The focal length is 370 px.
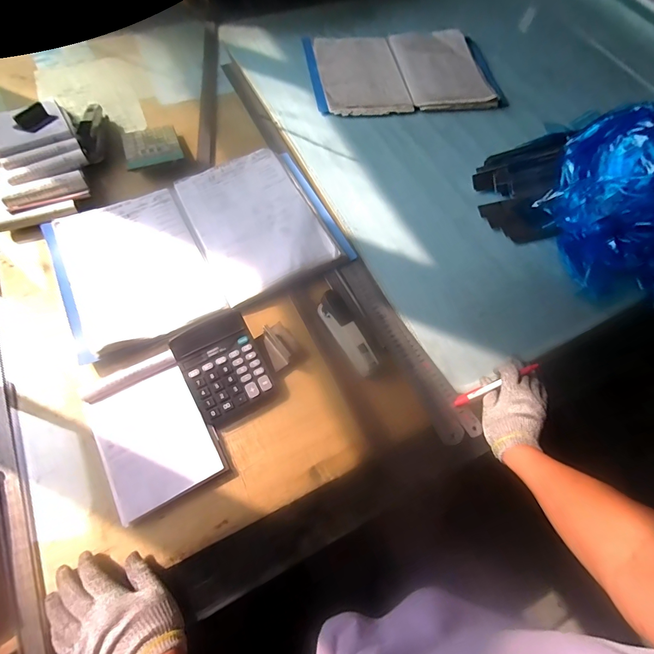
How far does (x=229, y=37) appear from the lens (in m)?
1.05

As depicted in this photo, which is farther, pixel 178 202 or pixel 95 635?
pixel 178 202

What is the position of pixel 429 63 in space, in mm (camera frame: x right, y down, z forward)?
(280, -719, 997)

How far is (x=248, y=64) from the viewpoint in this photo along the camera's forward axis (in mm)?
984

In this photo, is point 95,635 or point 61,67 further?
point 61,67

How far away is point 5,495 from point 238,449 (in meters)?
0.32

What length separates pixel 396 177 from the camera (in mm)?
819

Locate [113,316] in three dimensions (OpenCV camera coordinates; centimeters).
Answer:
(-35.7, -1.8, 61.0)

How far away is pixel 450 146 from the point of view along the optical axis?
0.88 m

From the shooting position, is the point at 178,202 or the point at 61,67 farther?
the point at 61,67

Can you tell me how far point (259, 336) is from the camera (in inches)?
24.43

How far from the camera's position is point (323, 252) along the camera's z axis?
0.67 meters

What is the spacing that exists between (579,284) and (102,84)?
3.934ft

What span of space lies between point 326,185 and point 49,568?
0.79 m

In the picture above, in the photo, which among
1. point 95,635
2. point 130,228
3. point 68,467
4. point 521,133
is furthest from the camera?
point 521,133

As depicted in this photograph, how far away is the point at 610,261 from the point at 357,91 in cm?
71.3

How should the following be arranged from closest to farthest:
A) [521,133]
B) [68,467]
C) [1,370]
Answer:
1. [68,467]
2. [1,370]
3. [521,133]

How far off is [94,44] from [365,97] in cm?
77.4

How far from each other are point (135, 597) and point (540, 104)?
1.36m

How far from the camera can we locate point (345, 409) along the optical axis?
0.58m

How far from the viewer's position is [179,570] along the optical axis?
47.5cm

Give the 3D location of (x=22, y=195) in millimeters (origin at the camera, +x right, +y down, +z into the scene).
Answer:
(-570, -245, 683)

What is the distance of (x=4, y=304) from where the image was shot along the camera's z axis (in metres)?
0.64
